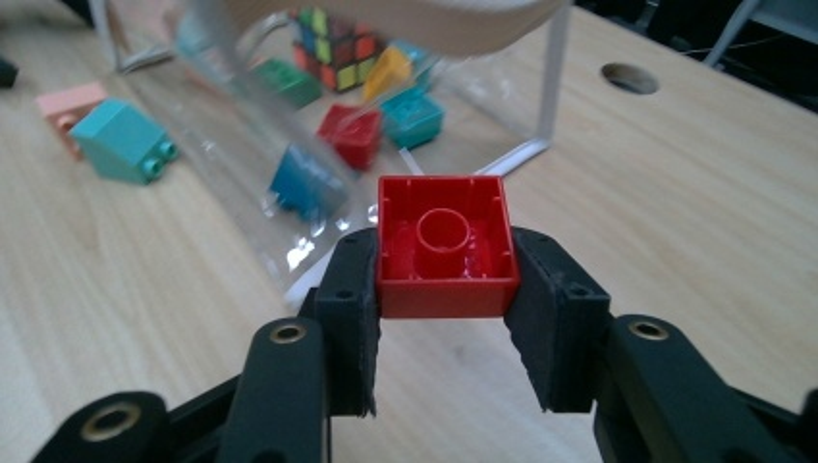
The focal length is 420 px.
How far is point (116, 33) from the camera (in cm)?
27.3
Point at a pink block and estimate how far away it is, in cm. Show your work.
Location: (66, 105)
Edge pixels: (56, 131), (106, 94)
Size in pixels = sqrt((106 - 56)^2 + (131 - 94)^2) = 62 px
True size: about 3.2 cm
Distance = focal length * true size / size in pixels = 420 * 3.2 / 62 = 21.7 cm
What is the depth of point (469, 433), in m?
0.168
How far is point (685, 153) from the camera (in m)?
0.298
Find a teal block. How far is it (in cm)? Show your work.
Location: (128, 149)
Edge pixels: (96, 172), (150, 118)
Size in pixels = sqrt((150 - 96)^2 + (172 - 118)^2) = 76 px
True size: about 4.1 cm
Distance = focal length * true size / size in pixels = 420 * 4.1 / 76 = 22.7 cm
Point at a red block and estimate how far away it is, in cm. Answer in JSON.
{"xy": [350, 128], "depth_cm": 24.1}
